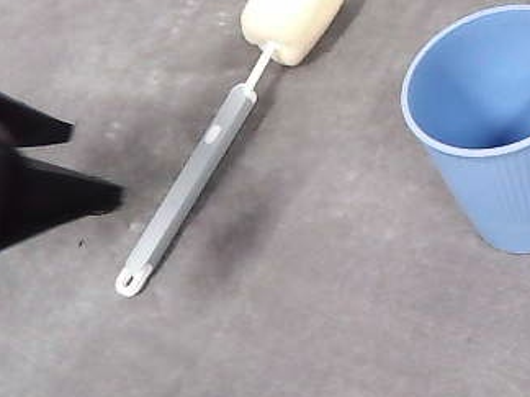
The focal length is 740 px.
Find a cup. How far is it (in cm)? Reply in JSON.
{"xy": [498, 89], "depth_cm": 36.5}
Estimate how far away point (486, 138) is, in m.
0.385
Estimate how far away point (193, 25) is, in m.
0.579
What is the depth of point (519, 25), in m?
0.337
